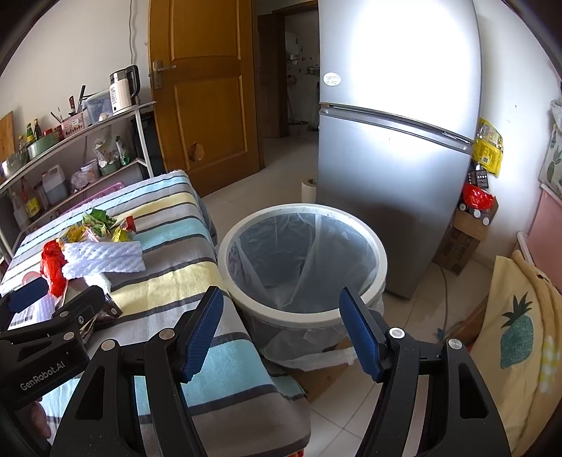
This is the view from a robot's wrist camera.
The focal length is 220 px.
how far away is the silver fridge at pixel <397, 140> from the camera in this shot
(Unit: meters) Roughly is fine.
Estimated at 0.47 meters.
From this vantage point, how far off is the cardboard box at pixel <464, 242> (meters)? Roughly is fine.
Somewhere near 0.70 meters.
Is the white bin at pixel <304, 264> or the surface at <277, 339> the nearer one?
The surface at <277, 339> is in front.
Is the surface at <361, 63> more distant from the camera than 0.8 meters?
no
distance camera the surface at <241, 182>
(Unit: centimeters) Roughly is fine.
Roughly 160 centimeters from the viewpoint.
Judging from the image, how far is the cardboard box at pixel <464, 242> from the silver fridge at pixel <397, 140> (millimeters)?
My estimate is 620 millimeters.
